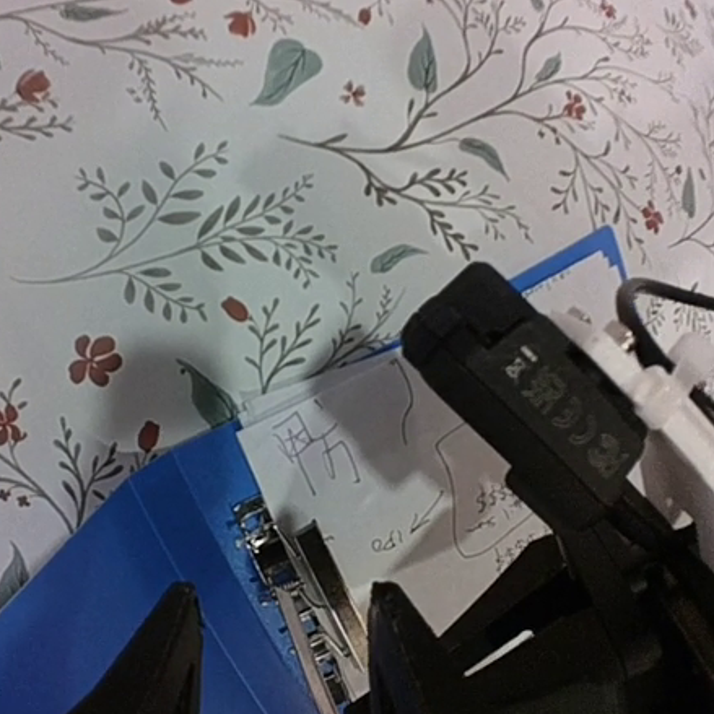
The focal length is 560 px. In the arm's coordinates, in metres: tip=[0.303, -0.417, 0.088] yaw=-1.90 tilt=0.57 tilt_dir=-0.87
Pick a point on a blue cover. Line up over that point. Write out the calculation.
Blue cover: pixel (163, 531)
Where the gripper would land: (204, 500)
Error right in the picture: about -0.014 m
Error up in the picture: about -0.009 m
Picture right, in the arm's axes = (cos(yaw), sin(yaw)) = (cos(-1.90), sin(-1.90)) = (-0.323, -0.946)
Picture up, in the arm's axes = (-sin(yaw), cos(yaw)) = (0.946, -0.323)
Move = error right * picture right + error up * picture up = -0.014 * (-0.323, -0.946) + (-0.009) * (0.946, -0.323) = (-0.004, 0.016) m
Goal = tip + move = (0.303, -0.417) + (-0.004, 0.016) = (0.299, -0.401) m
Distance to move = sqrt((-0.004)^2 + 0.016^2) = 0.016 m
Lined up before the move (within 0.02 m)? 0.016 < 0.02, so yes
